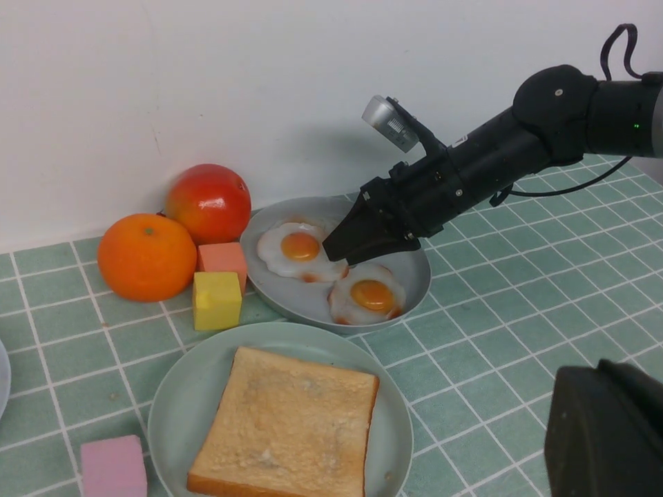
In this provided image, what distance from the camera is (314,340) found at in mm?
539

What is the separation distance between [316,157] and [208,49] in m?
0.179

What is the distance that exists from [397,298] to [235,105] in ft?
0.789

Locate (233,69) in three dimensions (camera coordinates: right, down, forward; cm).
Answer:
(-8.7, -15.9, 56.2)

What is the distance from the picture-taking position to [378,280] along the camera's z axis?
0.623 m

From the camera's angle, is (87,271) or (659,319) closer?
(87,271)

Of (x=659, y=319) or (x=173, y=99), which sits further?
(x=659, y=319)

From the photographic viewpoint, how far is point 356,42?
607 millimetres

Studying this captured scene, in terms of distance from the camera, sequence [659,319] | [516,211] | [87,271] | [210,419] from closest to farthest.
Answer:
[210,419] < [87,271] < [659,319] < [516,211]

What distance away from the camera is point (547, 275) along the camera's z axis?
2.398 feet

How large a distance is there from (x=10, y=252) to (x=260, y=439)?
316 mm

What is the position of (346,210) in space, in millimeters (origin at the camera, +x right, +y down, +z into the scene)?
(16, -42, 680)

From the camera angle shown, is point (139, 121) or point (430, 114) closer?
point (139, 121)

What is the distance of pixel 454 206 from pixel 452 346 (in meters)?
0.156

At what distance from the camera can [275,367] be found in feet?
1.515

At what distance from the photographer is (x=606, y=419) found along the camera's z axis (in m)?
0.094

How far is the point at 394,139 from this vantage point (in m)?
0.550

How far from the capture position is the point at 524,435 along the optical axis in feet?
1.731

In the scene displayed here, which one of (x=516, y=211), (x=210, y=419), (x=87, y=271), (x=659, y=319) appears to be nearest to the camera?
(x=210, y=419)

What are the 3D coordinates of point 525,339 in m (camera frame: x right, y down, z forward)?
(0.198, 0.093, 0.630)

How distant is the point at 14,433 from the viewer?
17.26 inches

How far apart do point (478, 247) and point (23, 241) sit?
48.9cm

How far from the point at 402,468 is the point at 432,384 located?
10.4 cm
